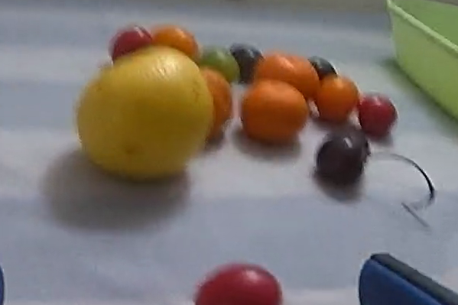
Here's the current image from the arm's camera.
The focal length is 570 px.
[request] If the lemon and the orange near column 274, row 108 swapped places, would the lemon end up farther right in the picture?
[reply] yes
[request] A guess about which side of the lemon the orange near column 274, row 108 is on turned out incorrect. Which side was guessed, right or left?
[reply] left
